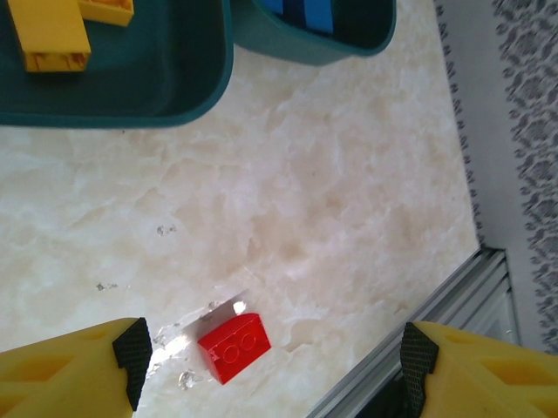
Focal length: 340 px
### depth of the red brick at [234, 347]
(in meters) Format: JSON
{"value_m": 0.254}

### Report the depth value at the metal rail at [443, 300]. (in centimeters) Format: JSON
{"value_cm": 46.5}

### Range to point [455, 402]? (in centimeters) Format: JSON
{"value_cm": 6.8}

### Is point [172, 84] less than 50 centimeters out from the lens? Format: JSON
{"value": true}

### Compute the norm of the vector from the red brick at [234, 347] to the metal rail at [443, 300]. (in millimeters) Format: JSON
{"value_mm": 336}

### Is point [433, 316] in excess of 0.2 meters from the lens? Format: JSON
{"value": true}

